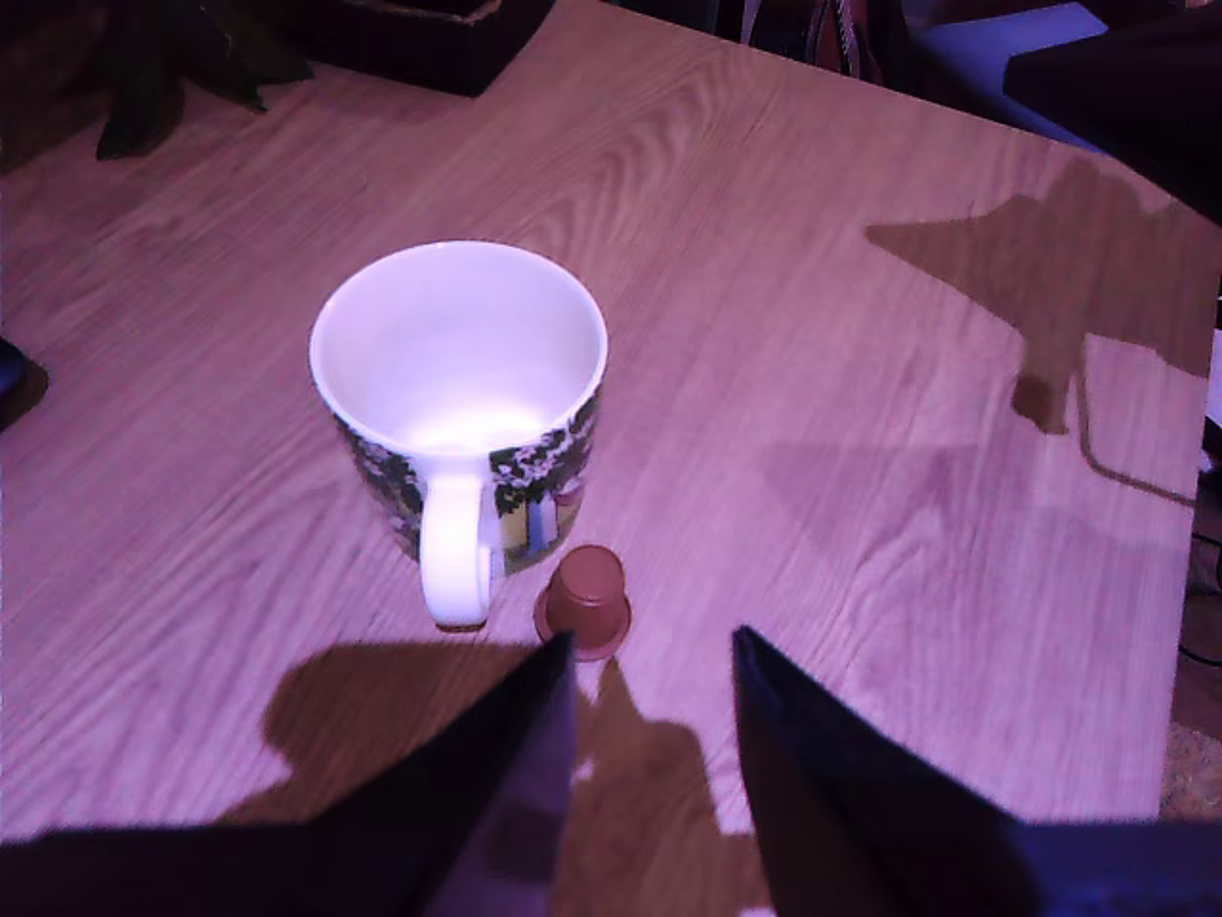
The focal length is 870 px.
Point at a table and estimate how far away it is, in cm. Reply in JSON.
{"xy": [862, 384], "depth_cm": 34.3}
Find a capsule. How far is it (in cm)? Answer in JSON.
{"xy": [587, 595], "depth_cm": 24.9}
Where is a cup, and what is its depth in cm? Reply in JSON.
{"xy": [459, 384], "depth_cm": 29.9}
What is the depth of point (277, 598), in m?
0.277
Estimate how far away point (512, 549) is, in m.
0.270
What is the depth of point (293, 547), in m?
0.288
